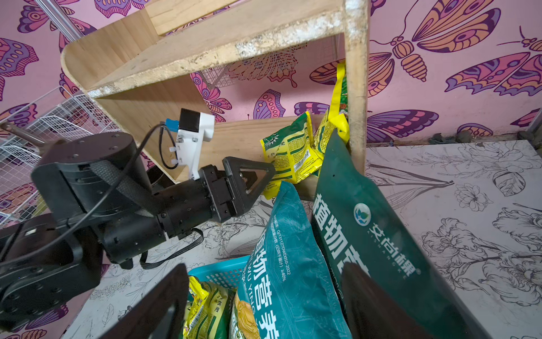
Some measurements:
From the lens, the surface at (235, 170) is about 230 millimetres away.
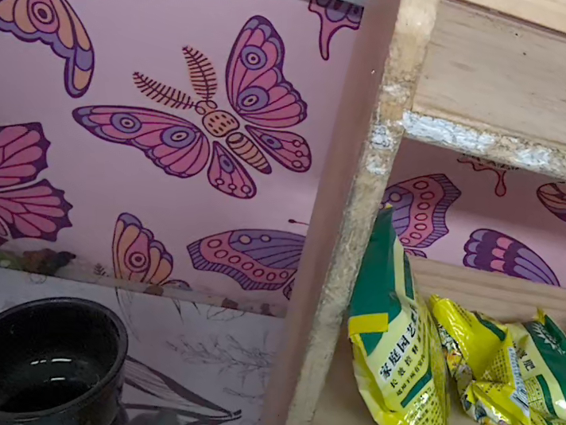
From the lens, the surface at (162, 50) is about 595 millimetres away.
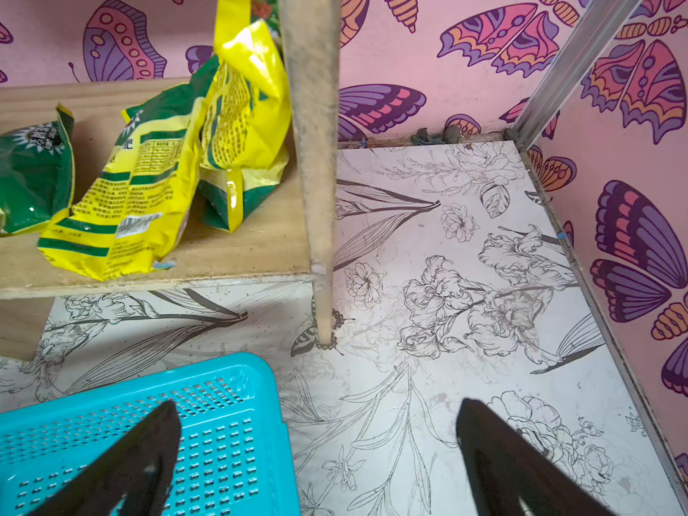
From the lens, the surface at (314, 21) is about 70 millimetres away.
